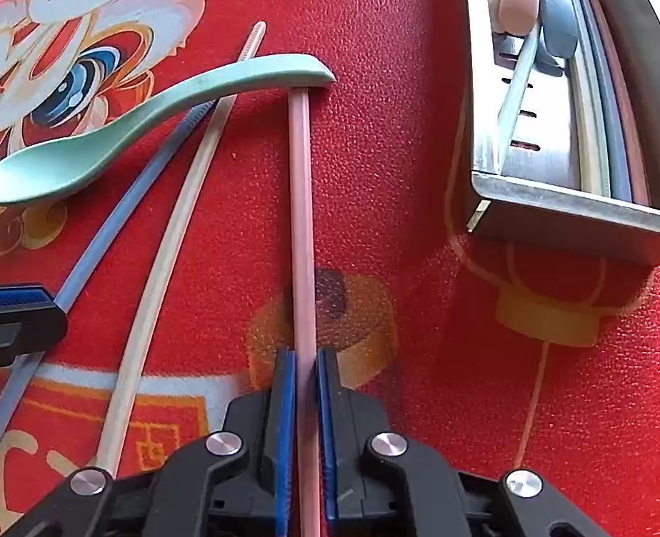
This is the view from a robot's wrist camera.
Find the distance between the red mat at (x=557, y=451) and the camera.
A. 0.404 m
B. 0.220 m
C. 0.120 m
C

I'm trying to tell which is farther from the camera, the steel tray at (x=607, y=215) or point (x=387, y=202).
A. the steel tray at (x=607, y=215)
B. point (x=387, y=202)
B

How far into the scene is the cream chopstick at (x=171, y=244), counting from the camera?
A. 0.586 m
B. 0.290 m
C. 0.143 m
C

